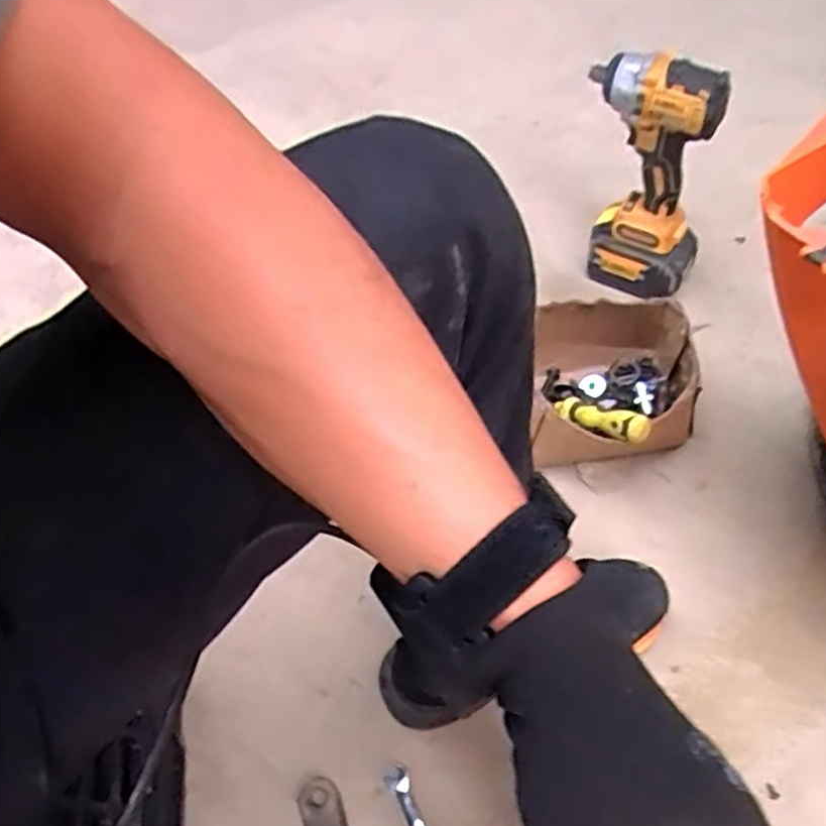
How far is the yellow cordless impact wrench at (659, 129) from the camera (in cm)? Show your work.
Edge pixels: (661, 53), (656, 299)
True span across the view ≈ 28.1 cm
Span in pixels = √((661 − 656)² + (299 − 53)²) = 246 px
Focal length ≈ 740 px
Distance = focal length × true span ÷ span in pixels = 740 × 28.1 ÷ 246 = 84.5 cm
